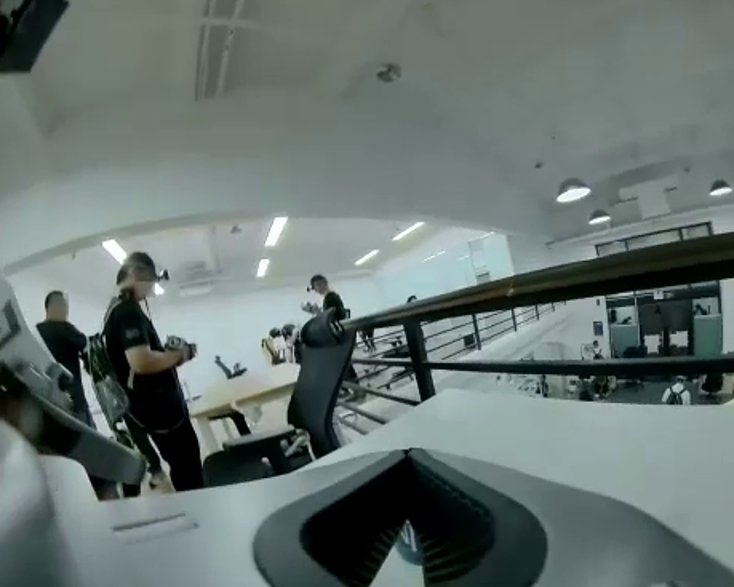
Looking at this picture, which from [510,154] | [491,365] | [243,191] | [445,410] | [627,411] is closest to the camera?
[627,411]

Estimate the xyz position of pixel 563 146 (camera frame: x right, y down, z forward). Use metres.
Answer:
(2.977, -2.542, 2.900)

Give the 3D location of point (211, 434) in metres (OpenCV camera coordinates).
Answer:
(-0.851, 0.694, 1.073)

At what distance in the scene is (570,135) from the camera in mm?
2661

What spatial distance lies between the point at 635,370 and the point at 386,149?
3.155 meters

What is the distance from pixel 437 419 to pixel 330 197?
253.2 cm

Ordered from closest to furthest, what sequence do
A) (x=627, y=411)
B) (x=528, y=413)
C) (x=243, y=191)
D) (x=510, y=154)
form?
(x=627, y=411) < (x=528, y=413) < (x=243, y=191) < (x=510, y=154)

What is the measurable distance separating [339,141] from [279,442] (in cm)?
282.2

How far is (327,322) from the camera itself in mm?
1165

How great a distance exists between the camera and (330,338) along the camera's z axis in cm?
114.4

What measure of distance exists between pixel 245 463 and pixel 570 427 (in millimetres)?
1153

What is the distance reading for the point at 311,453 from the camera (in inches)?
32.71

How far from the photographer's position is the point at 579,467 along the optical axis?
17.2 cm

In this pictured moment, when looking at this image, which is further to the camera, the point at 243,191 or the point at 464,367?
the point at 243,191

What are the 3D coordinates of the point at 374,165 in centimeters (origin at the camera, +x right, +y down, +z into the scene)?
(5.6, -149.9, 276.1)

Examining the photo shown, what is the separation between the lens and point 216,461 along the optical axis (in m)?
0.901

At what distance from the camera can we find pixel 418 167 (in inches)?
119.41

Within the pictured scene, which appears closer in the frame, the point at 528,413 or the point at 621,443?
the point at 621,443

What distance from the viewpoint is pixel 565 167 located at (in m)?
3.305

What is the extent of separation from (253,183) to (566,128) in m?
4.162

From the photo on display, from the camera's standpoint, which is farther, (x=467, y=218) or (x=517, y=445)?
(x=467, y=218)

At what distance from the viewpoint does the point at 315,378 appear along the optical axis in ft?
3.688

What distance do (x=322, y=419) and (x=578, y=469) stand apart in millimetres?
923
